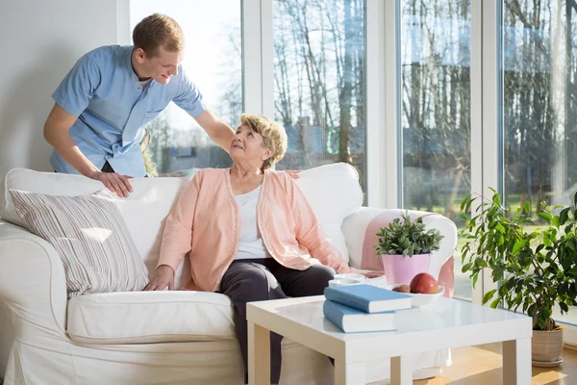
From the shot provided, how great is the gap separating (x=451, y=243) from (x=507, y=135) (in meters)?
1.04

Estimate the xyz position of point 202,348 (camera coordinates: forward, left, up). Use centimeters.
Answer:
(238, 31, -56)

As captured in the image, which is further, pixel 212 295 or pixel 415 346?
pixel 212 295

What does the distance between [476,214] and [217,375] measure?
1928 millimetres

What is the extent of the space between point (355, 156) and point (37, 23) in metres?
2.13

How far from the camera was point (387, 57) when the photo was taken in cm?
445

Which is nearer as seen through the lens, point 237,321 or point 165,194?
point 237,321

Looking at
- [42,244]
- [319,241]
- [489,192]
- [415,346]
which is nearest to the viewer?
[415,346]

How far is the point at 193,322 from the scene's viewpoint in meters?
2.31

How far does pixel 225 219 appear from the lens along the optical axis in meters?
2.78

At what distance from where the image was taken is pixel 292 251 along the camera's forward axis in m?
2.81

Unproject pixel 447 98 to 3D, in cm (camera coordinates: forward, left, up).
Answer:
(397, -95, 56)

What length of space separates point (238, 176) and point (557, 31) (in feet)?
5.61

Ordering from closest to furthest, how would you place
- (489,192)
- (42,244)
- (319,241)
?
1. (42,244)
2. (319,241)
3. (489,192)

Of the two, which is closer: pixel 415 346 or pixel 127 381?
pixel 415 346

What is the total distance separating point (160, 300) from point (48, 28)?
1747mm

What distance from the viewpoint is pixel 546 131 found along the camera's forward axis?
3318 mm

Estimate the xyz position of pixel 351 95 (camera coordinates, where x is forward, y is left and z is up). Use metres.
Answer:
(4.43, -0.42, 0.64)

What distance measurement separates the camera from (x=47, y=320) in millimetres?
2232

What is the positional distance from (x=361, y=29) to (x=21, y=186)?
257cm

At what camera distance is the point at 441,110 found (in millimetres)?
4008

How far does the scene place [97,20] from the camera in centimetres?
346

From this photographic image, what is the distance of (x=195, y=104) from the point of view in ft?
11.4
